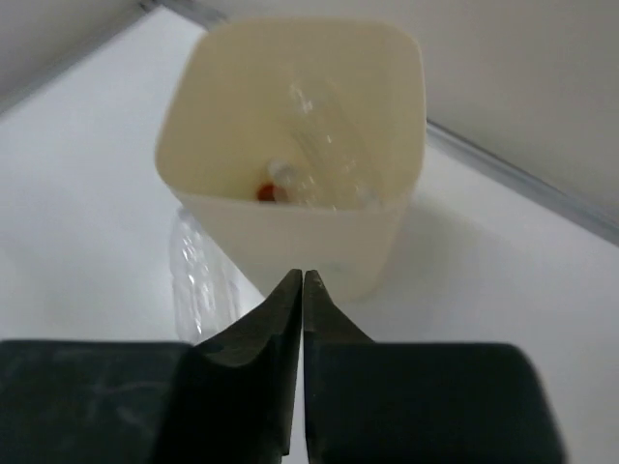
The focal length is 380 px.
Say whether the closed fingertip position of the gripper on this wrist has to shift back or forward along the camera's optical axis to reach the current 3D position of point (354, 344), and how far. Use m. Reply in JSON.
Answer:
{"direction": "back", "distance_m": 0.115}

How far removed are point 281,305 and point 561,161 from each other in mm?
556

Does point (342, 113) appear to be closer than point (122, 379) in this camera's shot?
No

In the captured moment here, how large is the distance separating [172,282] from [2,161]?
15.53 inches

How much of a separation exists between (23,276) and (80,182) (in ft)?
0.532

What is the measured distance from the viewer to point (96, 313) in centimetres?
49.8

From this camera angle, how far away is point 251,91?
0.400 metres

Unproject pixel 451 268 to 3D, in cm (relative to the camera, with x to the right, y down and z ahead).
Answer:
(17.5, 5.1, 49.8)

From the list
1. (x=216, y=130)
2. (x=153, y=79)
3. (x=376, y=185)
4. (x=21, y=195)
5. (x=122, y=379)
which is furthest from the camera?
(x=153, y=79)

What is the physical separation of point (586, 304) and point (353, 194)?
32.2 centimetres

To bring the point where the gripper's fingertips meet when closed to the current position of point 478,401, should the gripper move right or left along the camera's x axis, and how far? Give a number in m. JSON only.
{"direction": "right", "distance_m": 0.019}

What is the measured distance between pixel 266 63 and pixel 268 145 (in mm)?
121

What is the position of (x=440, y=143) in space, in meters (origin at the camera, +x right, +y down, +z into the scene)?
(0.191, -0.134, 0.591)

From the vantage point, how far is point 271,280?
1.422ft

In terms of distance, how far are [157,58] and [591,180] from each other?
75.8 cm

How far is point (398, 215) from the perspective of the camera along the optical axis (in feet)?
0.930

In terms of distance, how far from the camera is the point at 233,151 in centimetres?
42.8

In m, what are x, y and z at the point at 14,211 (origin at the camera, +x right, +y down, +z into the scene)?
(-0.468, -0.028, 0.579)

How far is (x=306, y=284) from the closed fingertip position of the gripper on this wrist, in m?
0.024

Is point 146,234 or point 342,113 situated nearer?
point 342,113

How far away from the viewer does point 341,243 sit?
307 millimetres

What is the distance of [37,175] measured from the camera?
0.608m

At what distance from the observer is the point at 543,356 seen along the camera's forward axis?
1.456 feet

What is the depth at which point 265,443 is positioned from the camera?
7.0 centimetres

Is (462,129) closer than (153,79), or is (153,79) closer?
(462,129)

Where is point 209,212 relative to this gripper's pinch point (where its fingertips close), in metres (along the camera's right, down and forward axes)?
(-0.076, -0.032, 0.136)

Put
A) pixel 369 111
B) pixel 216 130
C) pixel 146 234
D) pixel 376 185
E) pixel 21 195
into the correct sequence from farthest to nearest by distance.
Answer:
1. pixel 21 195
2. pixel 146 234
3. pixel 376 185
4. pixel 369 111
5. pixel 216 130
